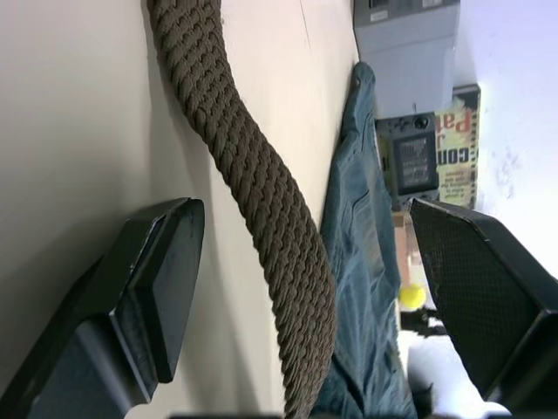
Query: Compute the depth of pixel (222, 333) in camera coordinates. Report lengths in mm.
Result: 116 mm.
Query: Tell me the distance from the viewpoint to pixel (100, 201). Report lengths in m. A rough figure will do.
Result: 0.07 m.
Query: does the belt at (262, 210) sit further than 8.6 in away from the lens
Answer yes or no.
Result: No.
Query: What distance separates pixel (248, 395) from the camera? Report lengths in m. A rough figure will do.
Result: 0.13 m.
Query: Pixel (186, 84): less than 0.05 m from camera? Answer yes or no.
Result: No.
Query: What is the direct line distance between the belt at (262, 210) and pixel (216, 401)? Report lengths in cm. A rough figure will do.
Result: 7 cm.
